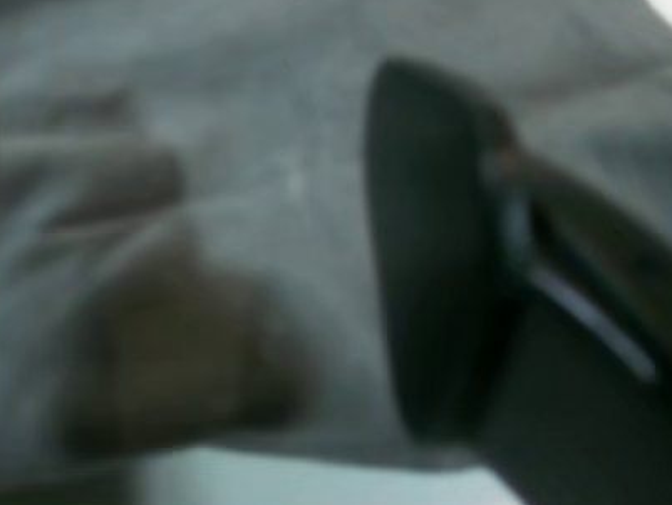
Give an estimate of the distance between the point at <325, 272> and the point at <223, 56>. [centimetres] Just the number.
4.2
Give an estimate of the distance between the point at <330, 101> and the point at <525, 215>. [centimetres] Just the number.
7.7
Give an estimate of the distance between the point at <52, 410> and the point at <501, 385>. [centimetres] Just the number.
7.5
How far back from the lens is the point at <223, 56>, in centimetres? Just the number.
15.7
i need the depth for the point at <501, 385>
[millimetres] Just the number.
93
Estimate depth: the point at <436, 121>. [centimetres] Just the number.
9.7
